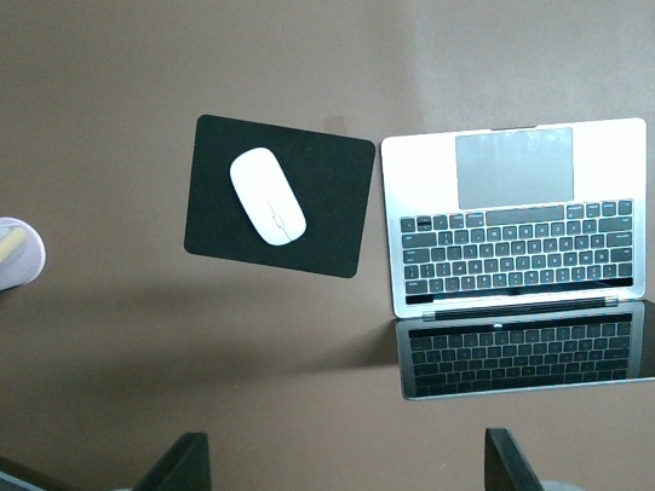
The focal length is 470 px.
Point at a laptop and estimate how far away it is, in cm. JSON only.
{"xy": [516, 223], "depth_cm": 54.5}
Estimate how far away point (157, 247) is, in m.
0.55
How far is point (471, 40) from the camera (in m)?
0.52
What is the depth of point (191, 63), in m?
0.52
